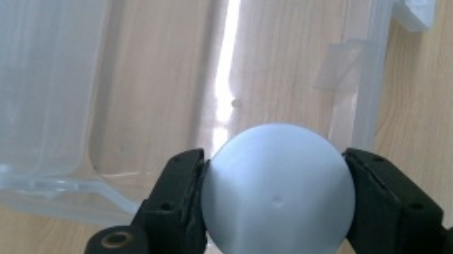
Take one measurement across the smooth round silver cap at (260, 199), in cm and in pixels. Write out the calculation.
Real span: about 3.5 cm
Endpoints: (201, 199), (354, 199)
Span in pixels = 354 - 201 = 153 px
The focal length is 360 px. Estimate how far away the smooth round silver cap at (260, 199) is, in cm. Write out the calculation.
Depth = focal length * real span / span in pixels = 360 * 3.5 / 153 = 8.2 cm
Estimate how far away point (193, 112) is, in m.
0.26
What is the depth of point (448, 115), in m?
0.24
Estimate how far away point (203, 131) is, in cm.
26.3
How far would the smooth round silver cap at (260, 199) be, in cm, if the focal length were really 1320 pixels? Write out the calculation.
Depth = focal length * real span / span in pixels = 1320 * 3.5 / 153 = 30.2 cm
